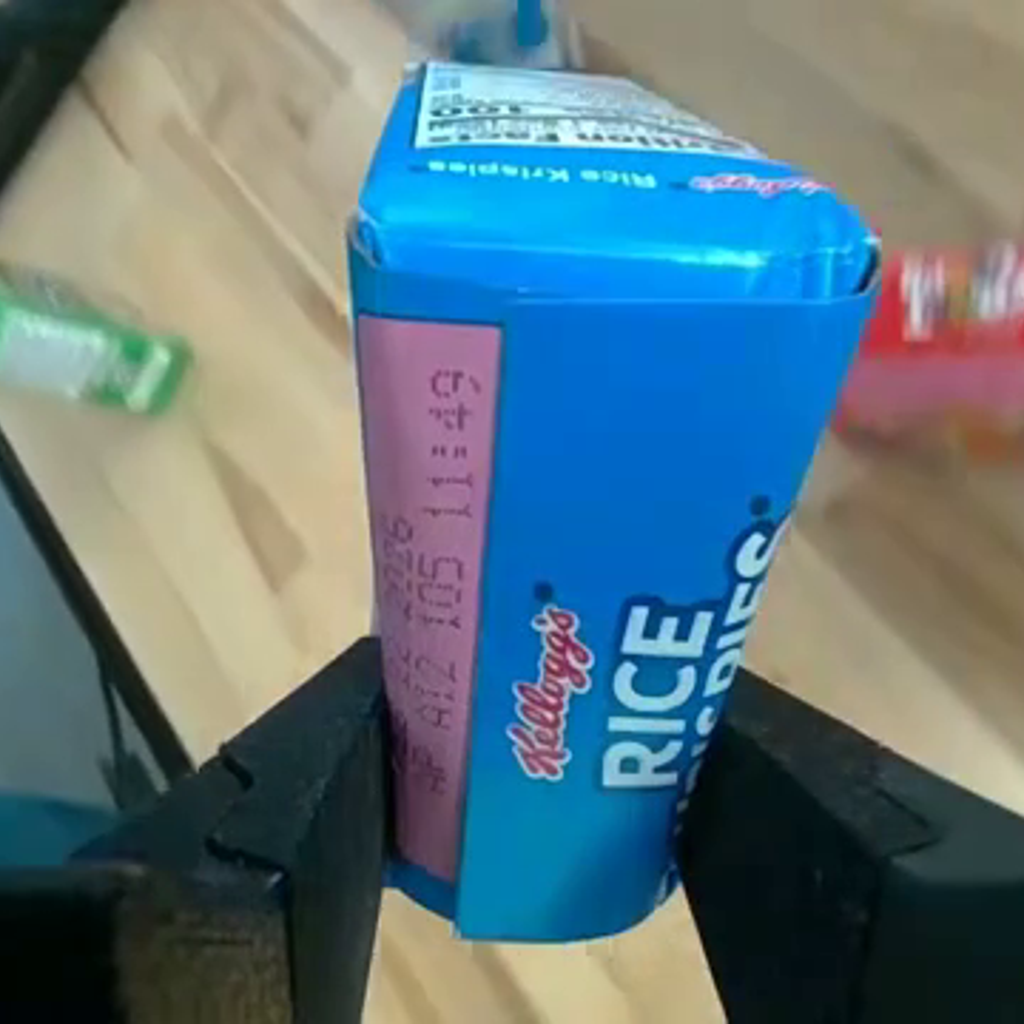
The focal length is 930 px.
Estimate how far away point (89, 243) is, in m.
0.57
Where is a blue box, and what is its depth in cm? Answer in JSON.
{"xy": [612, 271], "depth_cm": 6.5}
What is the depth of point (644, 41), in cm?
40.3
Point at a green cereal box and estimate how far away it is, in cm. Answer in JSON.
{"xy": [7, 317], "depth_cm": 41.9}
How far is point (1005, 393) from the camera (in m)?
0.23
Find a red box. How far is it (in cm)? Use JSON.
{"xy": [1005, 339], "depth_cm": 22.2}
